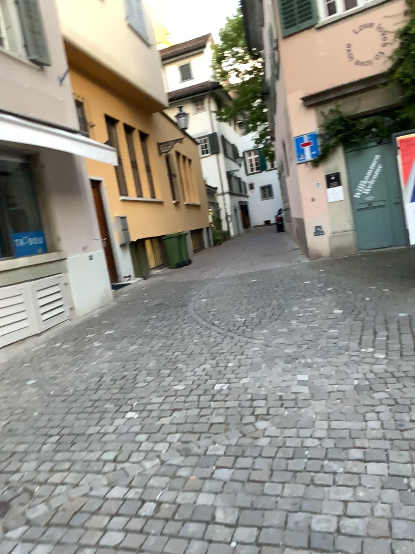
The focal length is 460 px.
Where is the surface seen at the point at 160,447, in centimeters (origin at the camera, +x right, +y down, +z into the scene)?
(-28, 108, 280)

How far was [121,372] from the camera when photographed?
14.0ft

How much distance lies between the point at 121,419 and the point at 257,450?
1.10 meters

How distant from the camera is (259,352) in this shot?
4371 mm

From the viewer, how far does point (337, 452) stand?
2.50 m

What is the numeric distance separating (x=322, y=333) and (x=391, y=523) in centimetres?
280

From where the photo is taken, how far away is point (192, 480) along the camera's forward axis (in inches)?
95.0

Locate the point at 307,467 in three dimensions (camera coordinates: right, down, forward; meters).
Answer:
(0.53, 1.03, 2.40)

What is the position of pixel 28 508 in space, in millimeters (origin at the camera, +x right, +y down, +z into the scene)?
(-927, 1233, 2377)

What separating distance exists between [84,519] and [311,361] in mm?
2326

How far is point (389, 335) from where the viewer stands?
14.0 feet

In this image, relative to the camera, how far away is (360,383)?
3338mm

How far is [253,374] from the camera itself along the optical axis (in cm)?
381

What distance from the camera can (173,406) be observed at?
336 cm

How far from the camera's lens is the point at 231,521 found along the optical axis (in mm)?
2057

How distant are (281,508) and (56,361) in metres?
3.34
